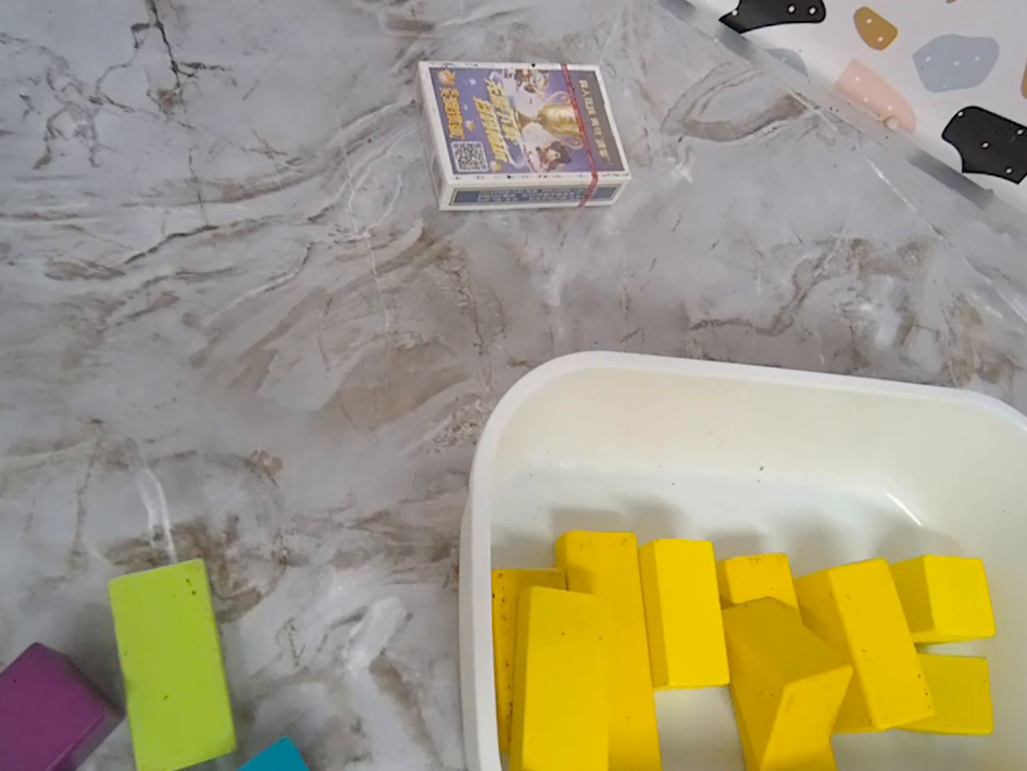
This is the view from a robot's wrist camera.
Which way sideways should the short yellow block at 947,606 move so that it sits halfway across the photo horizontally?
Left
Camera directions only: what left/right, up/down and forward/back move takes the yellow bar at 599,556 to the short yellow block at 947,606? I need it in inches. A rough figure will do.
Right by 5 inches, down by 1 inch, forward by 1 inch
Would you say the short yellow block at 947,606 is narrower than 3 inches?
Yes
